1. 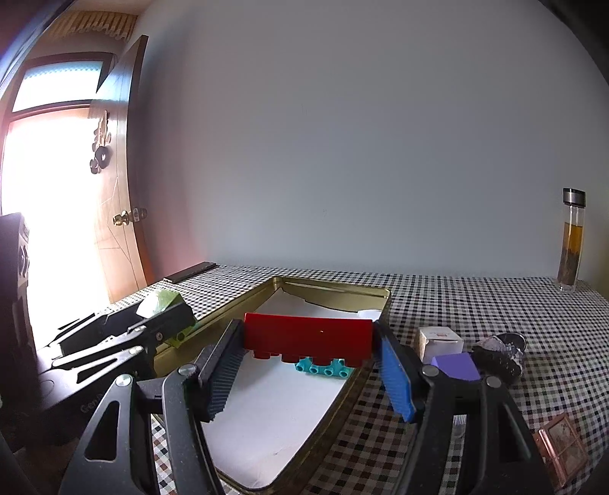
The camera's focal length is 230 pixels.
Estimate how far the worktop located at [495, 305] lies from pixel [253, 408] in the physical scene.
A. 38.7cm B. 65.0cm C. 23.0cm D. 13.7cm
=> A
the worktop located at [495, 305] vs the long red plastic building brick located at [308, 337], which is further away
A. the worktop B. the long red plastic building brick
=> A
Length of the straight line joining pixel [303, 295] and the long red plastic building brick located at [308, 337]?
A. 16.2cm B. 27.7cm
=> B
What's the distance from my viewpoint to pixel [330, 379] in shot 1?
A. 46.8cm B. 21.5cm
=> B
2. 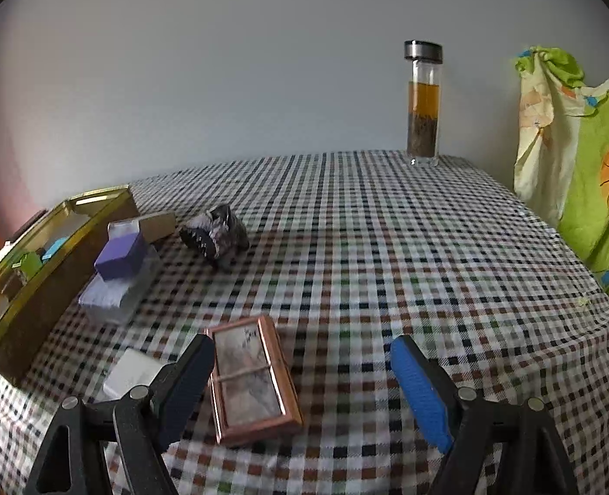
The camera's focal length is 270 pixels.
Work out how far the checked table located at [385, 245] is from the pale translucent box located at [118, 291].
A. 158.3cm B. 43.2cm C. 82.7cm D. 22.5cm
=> D
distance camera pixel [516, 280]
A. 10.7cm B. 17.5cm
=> B
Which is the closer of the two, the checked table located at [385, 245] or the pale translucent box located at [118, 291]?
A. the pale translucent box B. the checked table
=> A
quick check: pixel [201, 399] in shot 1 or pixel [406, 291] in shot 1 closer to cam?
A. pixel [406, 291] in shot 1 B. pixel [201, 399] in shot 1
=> B
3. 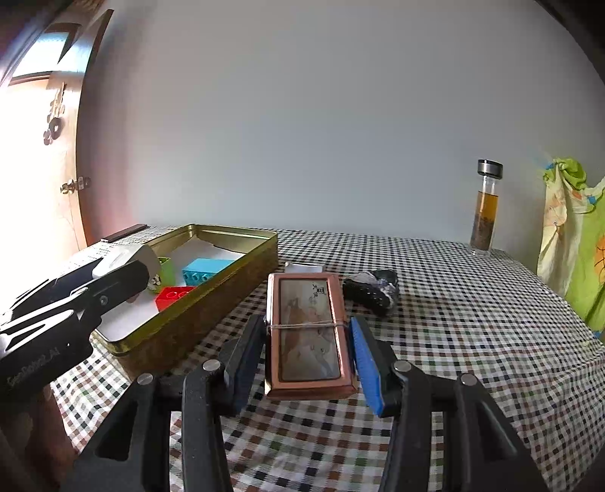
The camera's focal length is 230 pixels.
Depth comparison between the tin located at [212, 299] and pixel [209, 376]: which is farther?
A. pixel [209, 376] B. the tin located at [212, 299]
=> B
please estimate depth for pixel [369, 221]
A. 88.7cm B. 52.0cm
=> B
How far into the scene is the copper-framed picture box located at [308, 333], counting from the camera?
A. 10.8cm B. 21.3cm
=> A
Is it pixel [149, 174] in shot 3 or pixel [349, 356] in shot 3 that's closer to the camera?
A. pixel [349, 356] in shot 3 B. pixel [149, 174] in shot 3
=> A
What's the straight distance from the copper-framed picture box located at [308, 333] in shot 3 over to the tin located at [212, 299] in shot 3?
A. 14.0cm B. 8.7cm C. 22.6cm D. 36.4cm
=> A
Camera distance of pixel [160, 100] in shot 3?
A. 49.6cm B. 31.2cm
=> A
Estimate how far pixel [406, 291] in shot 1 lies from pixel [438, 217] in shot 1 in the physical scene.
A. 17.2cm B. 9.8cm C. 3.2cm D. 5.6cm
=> A
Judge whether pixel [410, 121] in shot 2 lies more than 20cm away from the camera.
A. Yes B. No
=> A
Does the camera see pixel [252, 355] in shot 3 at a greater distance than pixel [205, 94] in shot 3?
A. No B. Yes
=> A
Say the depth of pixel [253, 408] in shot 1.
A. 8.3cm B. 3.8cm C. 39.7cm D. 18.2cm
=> D
